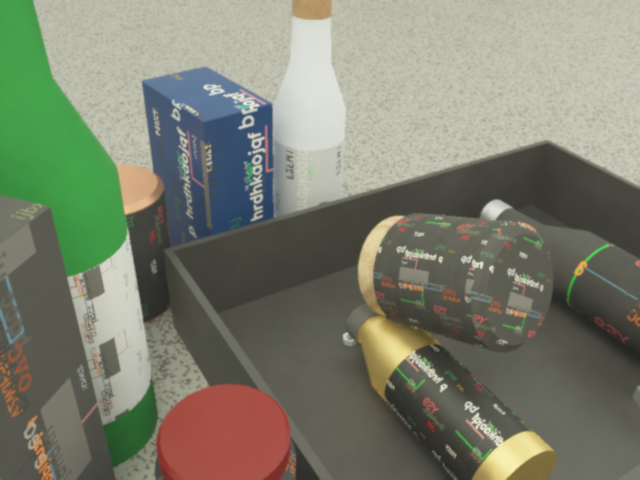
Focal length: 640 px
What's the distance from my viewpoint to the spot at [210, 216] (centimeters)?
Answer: About 48.6 centimeters.
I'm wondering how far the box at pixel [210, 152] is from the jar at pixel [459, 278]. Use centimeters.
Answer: About 20.1 centimeters.
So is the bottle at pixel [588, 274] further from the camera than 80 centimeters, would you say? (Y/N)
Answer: N.
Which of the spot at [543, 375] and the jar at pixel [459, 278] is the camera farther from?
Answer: The spot at [543, 375].
